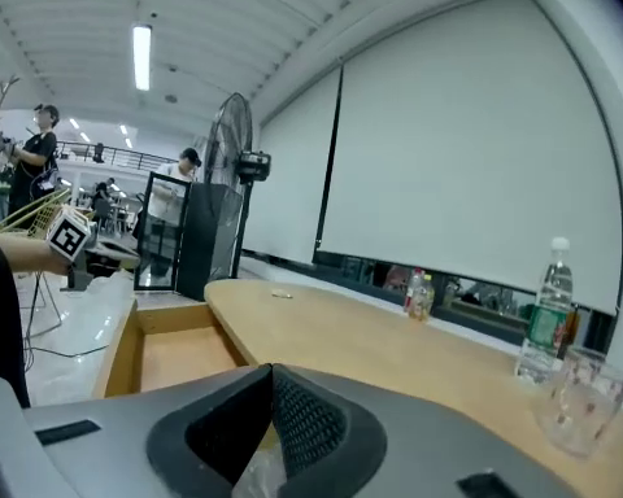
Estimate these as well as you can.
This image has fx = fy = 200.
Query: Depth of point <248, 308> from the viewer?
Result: 34.8 centimeters
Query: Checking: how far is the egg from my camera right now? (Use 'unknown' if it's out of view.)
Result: unknown
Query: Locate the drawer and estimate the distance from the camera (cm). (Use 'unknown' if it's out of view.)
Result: <179, 350>, 30.1 centimeters
